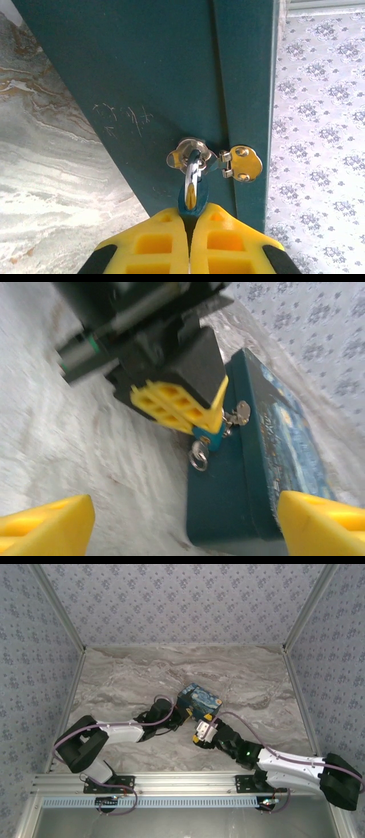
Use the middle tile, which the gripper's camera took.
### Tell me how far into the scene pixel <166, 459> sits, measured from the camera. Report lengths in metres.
0.235 m.

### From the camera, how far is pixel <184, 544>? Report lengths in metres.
0.196 m.

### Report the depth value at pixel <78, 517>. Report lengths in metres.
0.082 m.

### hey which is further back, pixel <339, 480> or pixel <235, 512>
Pixel <339, 480>.

